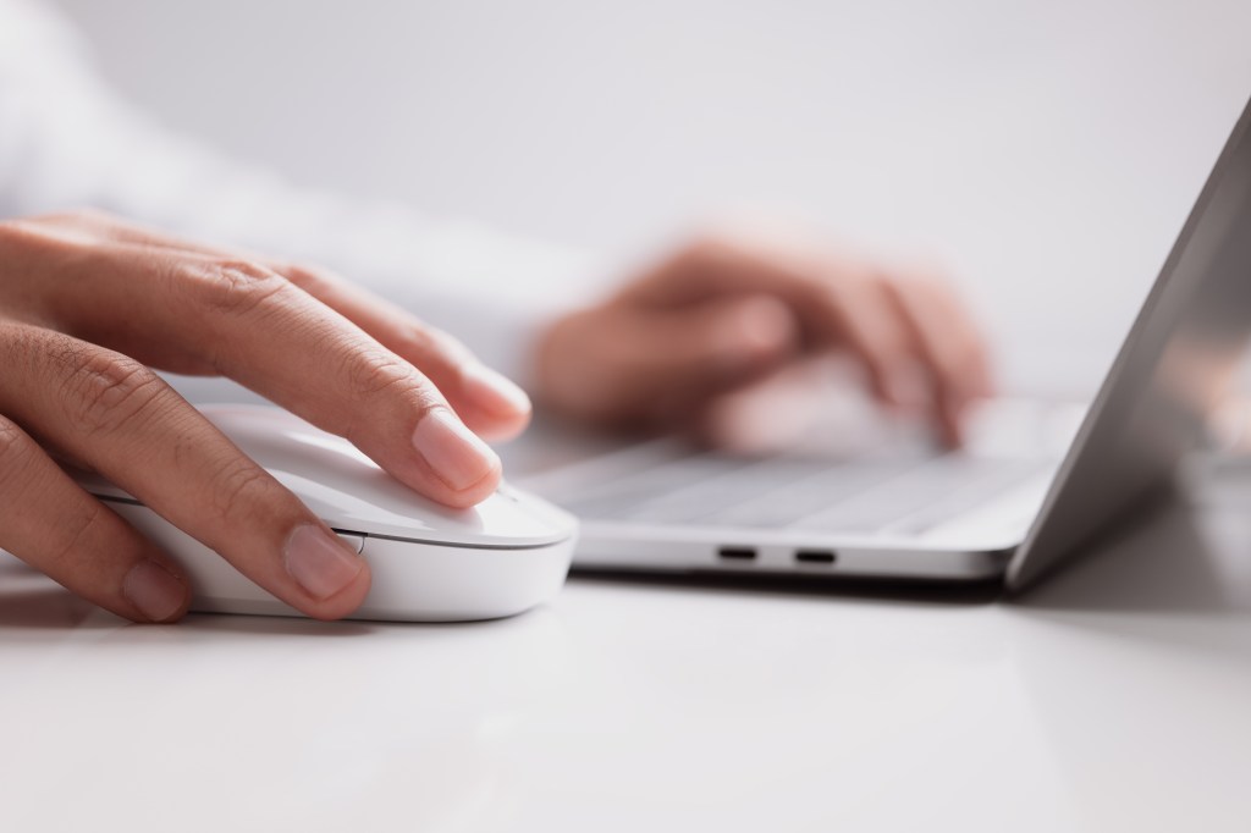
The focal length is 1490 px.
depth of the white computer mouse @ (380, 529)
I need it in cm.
Approximately 27.7 centimeters.
